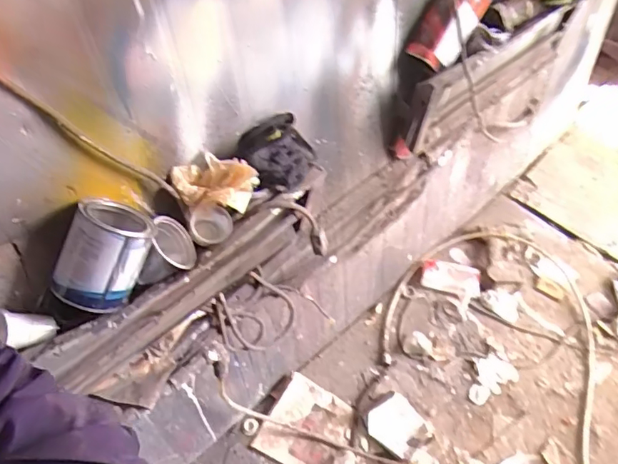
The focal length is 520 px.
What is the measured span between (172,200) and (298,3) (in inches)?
14.65

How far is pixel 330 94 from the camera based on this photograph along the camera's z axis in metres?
1.021

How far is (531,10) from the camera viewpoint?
4.050 feet

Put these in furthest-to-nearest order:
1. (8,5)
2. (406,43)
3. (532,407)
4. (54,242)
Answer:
(532,407) → (406,43) → (54,242) → (8,5)

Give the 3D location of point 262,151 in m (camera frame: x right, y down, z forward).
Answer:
(-0.079, -0.138, 0.900)

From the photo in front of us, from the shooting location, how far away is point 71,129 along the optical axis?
2.267 feet

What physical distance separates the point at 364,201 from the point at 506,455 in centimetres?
79.5

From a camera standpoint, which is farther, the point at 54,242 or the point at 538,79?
the point at 538,79

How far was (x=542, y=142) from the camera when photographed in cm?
211.2

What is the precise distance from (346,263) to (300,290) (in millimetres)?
299

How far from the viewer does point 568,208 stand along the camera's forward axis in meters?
1.952

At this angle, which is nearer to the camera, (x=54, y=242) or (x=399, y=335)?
(x=54, y=242)

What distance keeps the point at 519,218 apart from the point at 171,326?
55.19 inches

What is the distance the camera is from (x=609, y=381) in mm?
1538

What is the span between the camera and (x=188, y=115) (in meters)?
0.838

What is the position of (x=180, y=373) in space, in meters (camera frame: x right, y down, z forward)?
(-0.245, 0.271, 1.000)

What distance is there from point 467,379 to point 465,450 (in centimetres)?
20.7

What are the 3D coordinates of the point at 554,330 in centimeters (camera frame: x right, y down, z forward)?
(77.4, 30.9, 164.6)

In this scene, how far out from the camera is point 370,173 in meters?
1.276

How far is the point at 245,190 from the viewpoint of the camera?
34.03 inches

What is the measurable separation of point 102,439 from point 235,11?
2.255 feet

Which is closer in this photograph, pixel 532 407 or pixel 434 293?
pixel 532 407

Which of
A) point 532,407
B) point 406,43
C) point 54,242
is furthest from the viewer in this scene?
point 532,407
